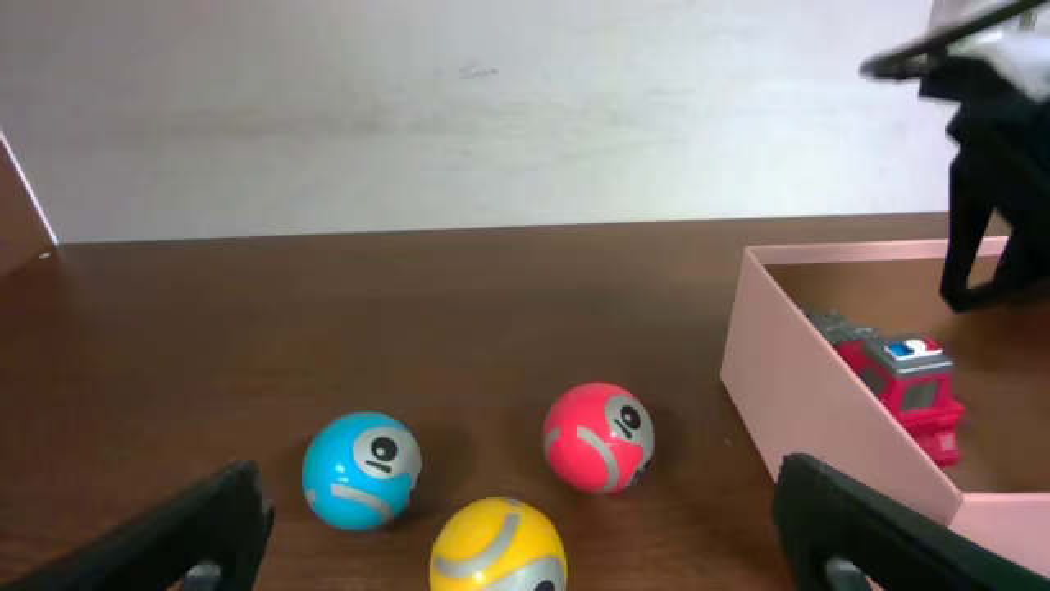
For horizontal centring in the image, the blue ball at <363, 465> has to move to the right.
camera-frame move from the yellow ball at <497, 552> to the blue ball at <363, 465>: 7 centimetres left, 2 centimetres up and 4 centimetres forward
